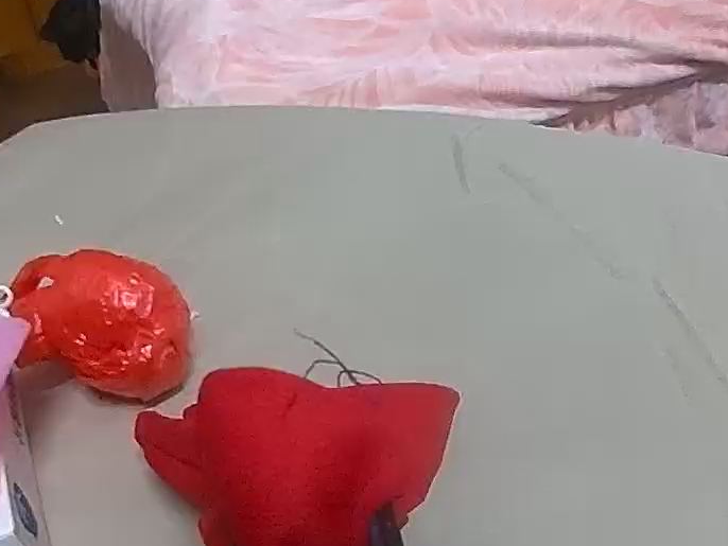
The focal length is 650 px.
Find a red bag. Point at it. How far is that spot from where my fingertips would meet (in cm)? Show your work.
Where the fingertips would meet: pixel (320, 531), depth ≈ 12.9 cm
Red bag: pixel (104, 314), depth ≈ 20.3 cm
Ahead = object depth − fingertip depth = 20.3 − 12.9 = 7.4 cm
Right of the fingertips ≈ -6.9 cm
Down from the fingertips ≈ -4.8 cm
Straight-line distance = √(ahead² + right² + down²) = √(7.4² + (-6.9)² + (-4.8)²) = 11.2 cm
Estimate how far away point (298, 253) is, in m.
0.28
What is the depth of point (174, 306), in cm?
21.1
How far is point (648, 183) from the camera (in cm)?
27.9
